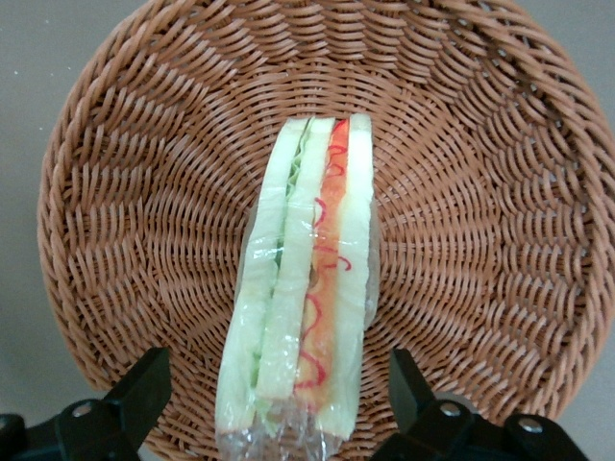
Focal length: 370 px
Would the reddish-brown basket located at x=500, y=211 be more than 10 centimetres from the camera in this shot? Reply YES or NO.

YES

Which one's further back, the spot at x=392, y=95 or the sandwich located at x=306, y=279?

spot at x=392, y=95

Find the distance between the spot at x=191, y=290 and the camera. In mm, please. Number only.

239

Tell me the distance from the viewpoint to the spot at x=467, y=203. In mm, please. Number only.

214

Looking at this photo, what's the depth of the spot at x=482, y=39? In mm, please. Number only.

164

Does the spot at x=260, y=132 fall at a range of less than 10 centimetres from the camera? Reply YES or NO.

NO

